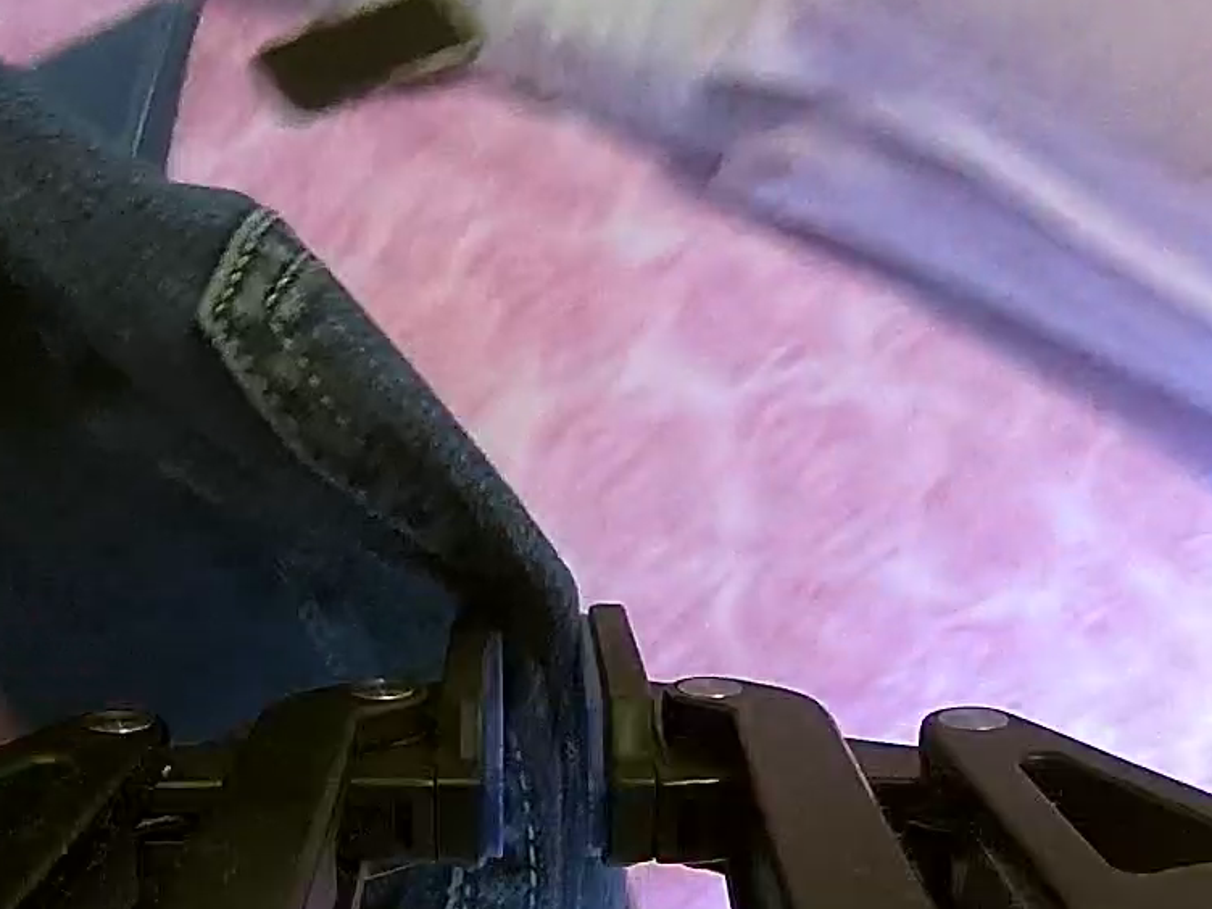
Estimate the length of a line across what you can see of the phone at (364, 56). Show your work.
Real span ≈ 15.1 cm
Edges: (273, 86), (469, 23)
Apparent span = √((469 - 273)² + (86 - 23)²) = 206 px
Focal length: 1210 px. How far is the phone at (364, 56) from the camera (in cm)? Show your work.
Distance = focal length × real span / apparent span = 1210 × 15.1 / 206 = 88.7 cm
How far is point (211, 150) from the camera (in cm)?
79.9
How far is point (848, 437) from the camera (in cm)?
74.4
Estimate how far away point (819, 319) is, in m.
0.82
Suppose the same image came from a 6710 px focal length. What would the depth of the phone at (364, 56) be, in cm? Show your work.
Distance = focal length × real span / apparent span = 6710 × 15.1 / 206 = 491.8 cm
